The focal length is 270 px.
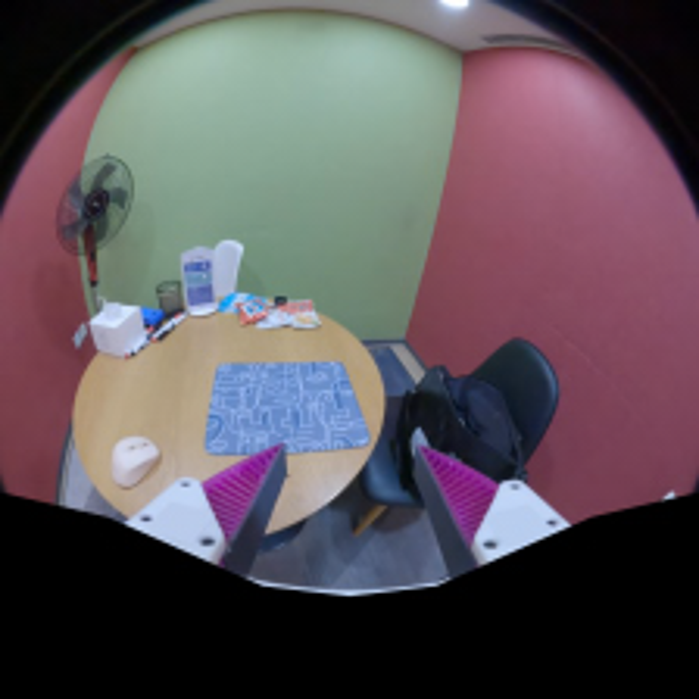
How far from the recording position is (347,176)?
4.385ft

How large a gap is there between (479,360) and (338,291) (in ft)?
3.242

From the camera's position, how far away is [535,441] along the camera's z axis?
0.662 metres

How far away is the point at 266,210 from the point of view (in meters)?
1.319

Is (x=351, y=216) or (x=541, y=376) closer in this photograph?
(x=541, y=376)

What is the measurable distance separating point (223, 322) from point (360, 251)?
115.1cm

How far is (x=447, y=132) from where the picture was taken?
50.35 inches

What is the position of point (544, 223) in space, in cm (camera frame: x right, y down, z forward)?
(90.1, -58.1, 91.4)

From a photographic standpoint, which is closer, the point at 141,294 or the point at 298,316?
the point at 298,316

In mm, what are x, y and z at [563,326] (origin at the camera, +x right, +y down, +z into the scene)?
(937, -99, 922)

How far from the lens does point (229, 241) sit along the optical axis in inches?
45.94

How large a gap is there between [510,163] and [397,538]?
1.913m

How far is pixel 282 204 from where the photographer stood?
132.8 cm

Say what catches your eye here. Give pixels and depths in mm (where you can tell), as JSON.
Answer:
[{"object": "black chair", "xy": [535, 385], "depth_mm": 701}, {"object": "blue mat", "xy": [291, 397], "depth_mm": 542}, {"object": "mouse", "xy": [135, 460], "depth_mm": 303}, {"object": "fan", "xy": [104, 201]}, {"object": "jug", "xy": [201, 279], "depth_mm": 704}, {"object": "round table", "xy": [188, 391], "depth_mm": 500}]

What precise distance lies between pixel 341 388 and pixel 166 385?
394 millimetres

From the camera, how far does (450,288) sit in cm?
163.2

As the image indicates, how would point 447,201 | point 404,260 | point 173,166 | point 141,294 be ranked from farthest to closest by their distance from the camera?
1. point 404,260
2. point 447,201
3. point 141,294
4. point 173,166

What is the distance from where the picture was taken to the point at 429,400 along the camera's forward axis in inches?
26.95
